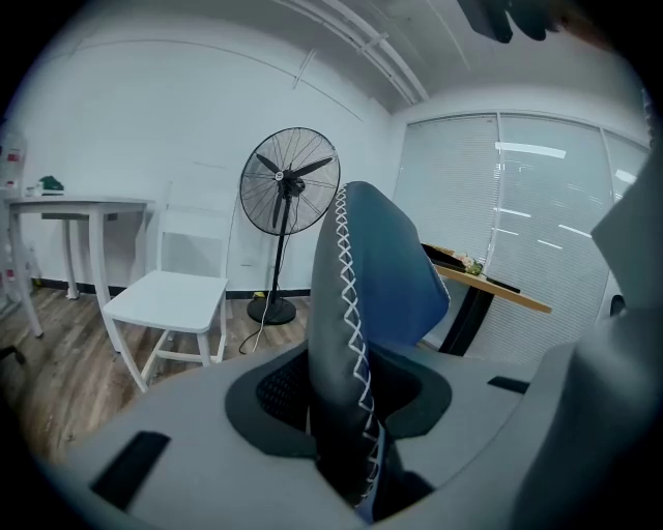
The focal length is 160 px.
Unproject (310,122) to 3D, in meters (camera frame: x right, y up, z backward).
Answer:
(-0.197, 1.279, -1.115)

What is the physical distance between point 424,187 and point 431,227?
43.1 centimetres

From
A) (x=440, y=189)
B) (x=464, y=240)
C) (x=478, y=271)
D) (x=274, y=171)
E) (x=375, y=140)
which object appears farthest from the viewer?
(x=375, y=140)

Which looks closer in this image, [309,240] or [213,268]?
[213,268]

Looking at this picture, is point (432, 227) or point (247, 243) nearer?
point (247, 243)

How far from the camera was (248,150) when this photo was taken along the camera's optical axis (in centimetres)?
94.1

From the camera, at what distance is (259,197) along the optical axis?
996 millimetres

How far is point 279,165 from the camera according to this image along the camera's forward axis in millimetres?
941

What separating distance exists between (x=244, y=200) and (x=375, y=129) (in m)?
1.672

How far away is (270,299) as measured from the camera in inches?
49.42

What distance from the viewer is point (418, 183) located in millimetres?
1418

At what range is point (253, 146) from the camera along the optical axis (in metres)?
0.951

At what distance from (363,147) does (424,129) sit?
772 millimetres

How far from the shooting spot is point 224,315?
713mm

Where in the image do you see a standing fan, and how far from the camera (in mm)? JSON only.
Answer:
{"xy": [287, 186], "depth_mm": 961}

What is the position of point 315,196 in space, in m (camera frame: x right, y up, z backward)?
(-0.109, 0.446, -0.972)

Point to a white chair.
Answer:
[170,301]

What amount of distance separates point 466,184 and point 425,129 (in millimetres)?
871

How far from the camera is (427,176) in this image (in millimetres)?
1334
